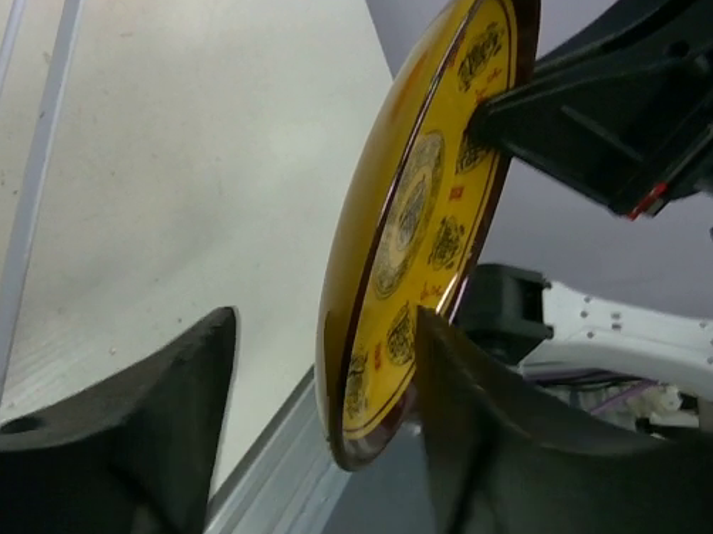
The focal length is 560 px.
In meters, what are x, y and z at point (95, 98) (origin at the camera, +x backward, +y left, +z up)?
(-0.313, 0.150, 0.097)

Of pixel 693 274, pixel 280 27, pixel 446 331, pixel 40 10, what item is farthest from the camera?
pixel 693 274

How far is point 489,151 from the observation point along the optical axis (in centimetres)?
21.8

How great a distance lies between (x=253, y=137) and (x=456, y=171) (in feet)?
0.851

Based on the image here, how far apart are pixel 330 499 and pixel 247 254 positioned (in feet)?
0.645

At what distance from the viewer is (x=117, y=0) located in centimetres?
33.6

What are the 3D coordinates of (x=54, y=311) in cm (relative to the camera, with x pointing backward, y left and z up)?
(-27.3, 15.1, -2.2)

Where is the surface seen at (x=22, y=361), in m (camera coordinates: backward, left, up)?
(-0.256, 0.157, -0.044)

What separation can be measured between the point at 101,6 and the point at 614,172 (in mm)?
302

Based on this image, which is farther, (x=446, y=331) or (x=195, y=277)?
(x=195, y=277)

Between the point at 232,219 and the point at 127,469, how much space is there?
0.329 meters

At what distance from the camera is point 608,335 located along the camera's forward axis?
18.28 inches

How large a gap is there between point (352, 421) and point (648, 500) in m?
0.121

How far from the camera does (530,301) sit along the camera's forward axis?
1.540ft

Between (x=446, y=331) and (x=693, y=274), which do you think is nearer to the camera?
(x=446, y=331)

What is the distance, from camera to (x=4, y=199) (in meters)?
0.260

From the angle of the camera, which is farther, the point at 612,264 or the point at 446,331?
the point at 612,264

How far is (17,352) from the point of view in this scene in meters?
0.255

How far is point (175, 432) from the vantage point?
3.84 inches

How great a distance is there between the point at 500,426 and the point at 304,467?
363 millimetres

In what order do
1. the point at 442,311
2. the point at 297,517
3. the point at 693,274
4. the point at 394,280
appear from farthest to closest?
1. the point at 693,274
2. the point at 297,517
3. the point at 442,311
4. the point at 394,280

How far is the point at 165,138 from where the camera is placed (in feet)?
1.156

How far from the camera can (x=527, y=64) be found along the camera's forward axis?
201 mm
